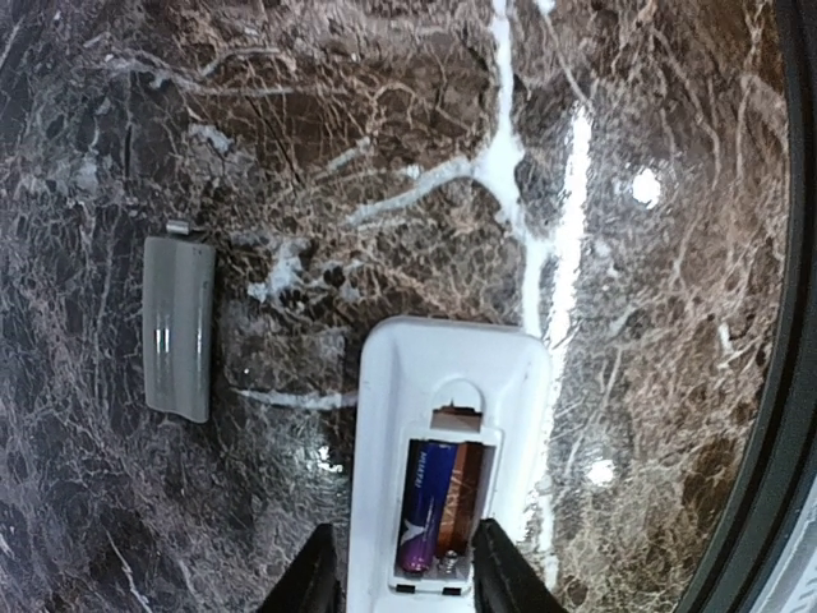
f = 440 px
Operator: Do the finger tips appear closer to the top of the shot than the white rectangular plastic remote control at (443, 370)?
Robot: No
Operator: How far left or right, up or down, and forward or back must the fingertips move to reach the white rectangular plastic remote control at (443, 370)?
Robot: Right 8 millimeters, up 33 millimeters, forward 24 millimeters
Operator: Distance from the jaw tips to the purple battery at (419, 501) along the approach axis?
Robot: Around 15 millimeters
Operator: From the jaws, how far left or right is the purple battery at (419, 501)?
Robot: Right 3 millimeters
